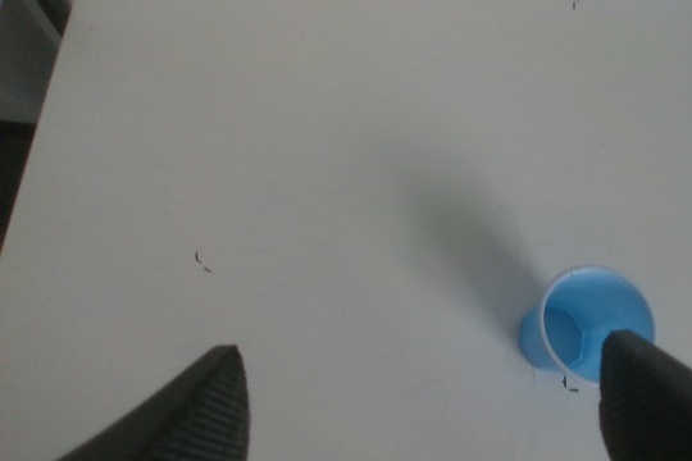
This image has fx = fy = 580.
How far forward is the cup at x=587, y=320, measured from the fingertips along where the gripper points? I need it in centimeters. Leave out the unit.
24.4
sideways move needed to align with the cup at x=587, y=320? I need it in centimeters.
right 11.6
